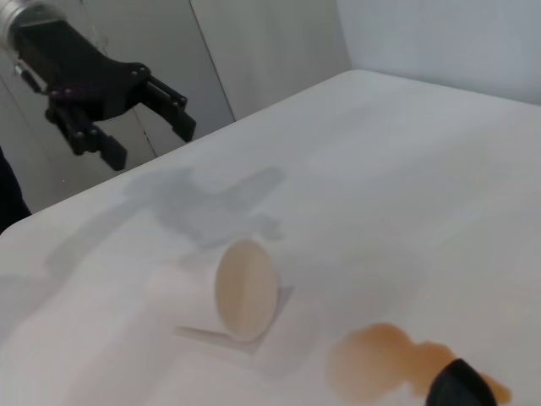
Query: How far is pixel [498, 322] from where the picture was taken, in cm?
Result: 33.0 centimeters
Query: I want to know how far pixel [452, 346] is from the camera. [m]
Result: 0.325 meters
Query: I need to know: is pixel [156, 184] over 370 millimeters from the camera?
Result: Yep
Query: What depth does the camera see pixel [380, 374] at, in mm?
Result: 322 millimeters
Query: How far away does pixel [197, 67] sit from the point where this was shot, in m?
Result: 1.794 meters
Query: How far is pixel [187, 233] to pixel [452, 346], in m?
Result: 0.311 meters
